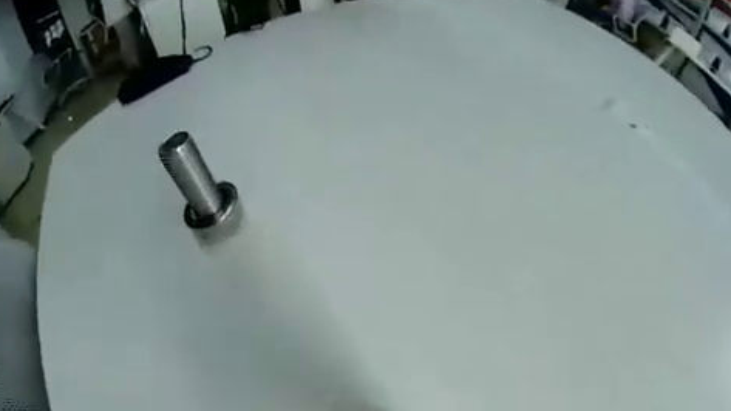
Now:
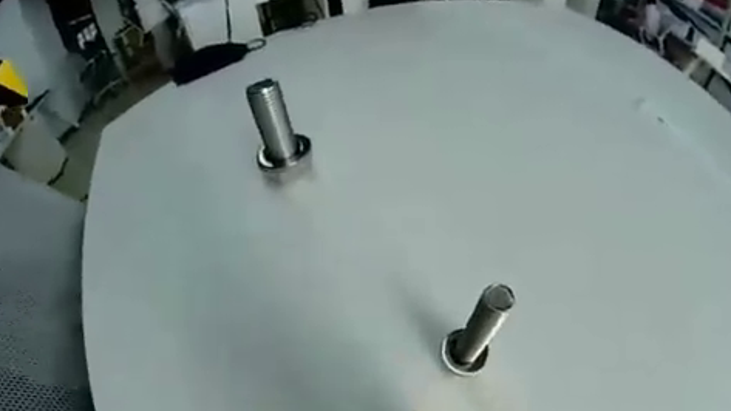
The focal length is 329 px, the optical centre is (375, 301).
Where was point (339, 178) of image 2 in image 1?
[271, 232]
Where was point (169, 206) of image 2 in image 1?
[108, 260]
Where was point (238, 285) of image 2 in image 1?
[175, 360]
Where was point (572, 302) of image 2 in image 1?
[520, 372]
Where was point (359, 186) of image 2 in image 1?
[292, 241]
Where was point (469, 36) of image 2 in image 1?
[430, 37]
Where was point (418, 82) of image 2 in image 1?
[366, 99]
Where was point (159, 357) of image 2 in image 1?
out of view
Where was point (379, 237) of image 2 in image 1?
[311, 307]
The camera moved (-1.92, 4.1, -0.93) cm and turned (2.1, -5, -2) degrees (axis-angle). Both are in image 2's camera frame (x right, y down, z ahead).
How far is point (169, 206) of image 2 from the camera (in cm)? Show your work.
In image 1: (108, 260)
Lens distortion: too large to triangulate
Estimated depth: about 19.5 cm
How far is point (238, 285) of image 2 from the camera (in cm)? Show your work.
In image 1: (175, 360)
Lens distortion: too large to triangulate
Estimated depth: about 16.0 cm
